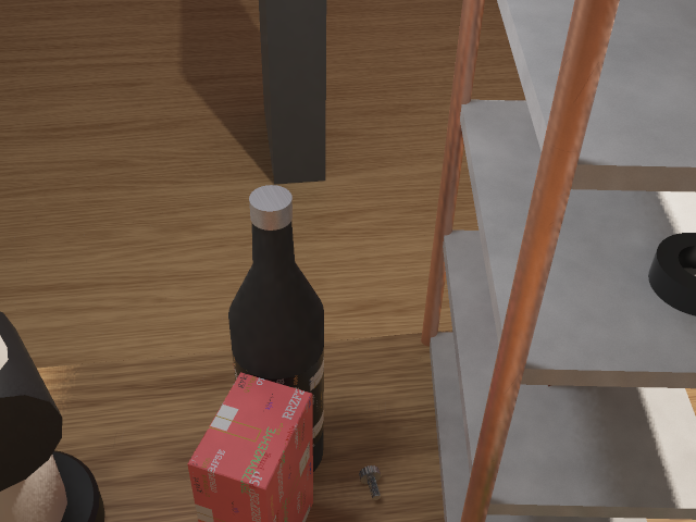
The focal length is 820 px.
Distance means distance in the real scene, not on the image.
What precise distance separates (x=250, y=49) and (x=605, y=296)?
2427 mm

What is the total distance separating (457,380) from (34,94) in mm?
2119

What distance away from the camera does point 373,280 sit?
1.946 m

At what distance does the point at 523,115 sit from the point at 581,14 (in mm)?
353

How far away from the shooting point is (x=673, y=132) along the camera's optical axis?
15.54 inches

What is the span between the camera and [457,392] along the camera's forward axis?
0.815 metres

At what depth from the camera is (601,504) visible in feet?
1.855

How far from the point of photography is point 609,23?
1.049 feet

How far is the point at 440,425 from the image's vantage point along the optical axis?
78.4 centimetres

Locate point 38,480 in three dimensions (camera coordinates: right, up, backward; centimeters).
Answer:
(-23.9, -16.9, -62.9)

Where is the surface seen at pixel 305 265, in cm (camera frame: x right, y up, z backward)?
(-10.4, -1.2, -197.7)

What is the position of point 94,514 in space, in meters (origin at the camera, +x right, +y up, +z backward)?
(-0.213, -0.213, -0.684)

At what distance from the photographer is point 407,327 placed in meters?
1.834

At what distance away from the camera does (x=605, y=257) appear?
0.541 meters

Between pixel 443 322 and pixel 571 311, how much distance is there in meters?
1.353

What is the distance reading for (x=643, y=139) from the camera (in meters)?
0.389

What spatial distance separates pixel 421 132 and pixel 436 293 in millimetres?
1654
